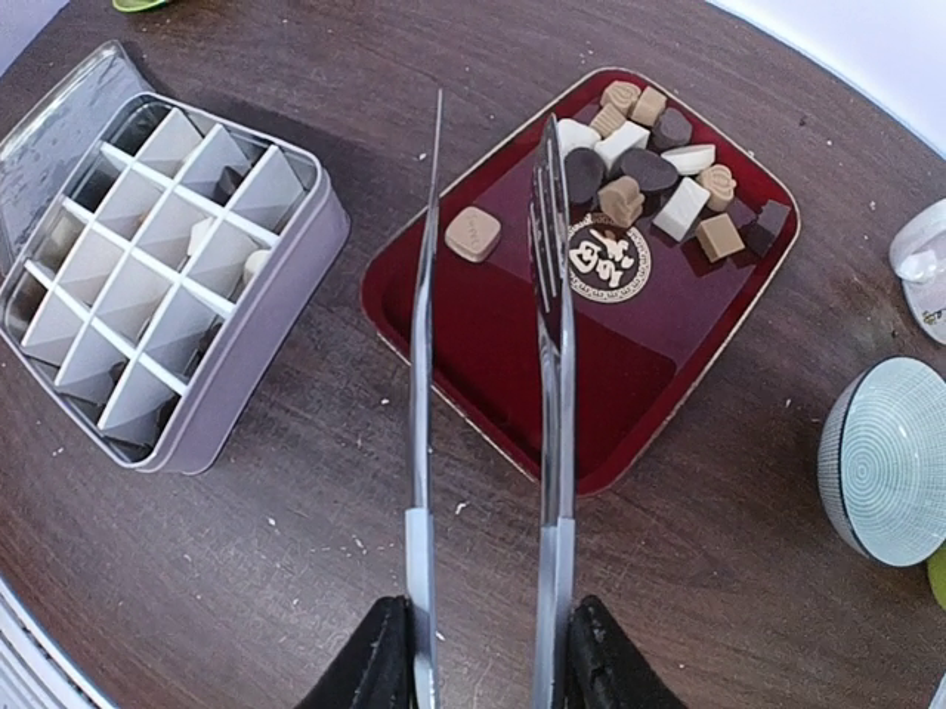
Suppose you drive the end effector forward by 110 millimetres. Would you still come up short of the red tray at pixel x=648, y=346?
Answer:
yep
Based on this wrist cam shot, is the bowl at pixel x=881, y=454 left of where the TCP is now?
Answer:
nope
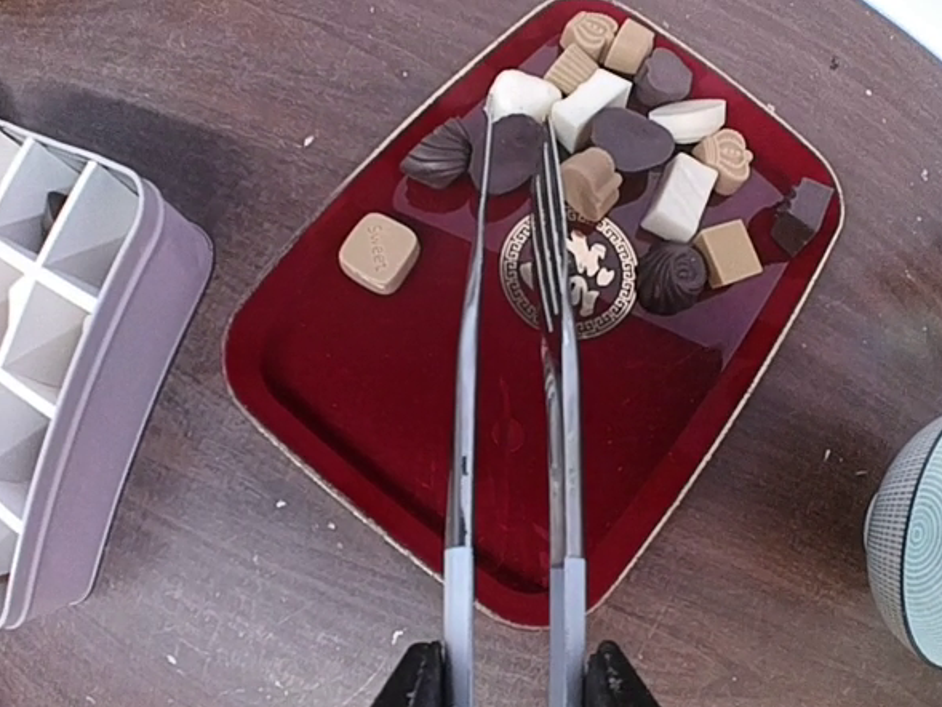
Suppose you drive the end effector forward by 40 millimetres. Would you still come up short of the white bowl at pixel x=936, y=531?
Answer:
yep
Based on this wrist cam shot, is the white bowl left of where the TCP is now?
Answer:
nope
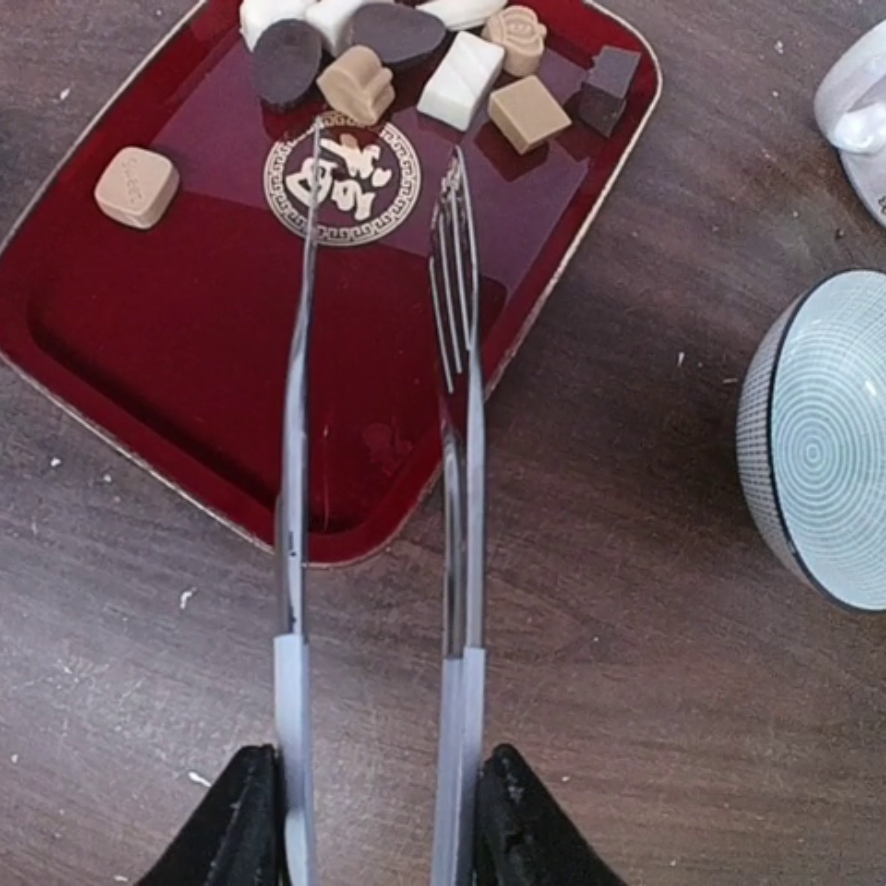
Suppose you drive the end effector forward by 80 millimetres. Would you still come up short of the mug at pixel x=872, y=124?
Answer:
yep
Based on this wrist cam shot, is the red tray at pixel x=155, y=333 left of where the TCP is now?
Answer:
yep
